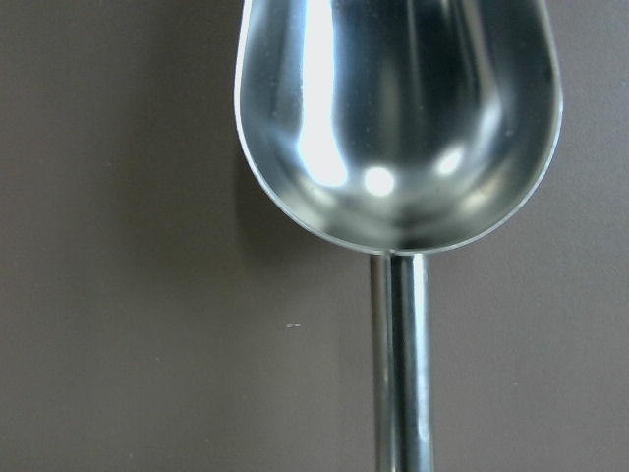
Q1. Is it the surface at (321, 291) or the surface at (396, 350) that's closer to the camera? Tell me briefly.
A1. I'd say the surface at (396, 350).

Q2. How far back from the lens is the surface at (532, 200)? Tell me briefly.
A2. Approximately 17.8 cm.

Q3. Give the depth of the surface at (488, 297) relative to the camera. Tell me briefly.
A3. Approximately 18.4 cm.

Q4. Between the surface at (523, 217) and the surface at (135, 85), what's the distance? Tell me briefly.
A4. 15.9 cm

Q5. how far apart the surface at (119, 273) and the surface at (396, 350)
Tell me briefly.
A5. 11.2 cm or so.

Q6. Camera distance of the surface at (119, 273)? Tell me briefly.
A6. 18.2 cm from the camera.

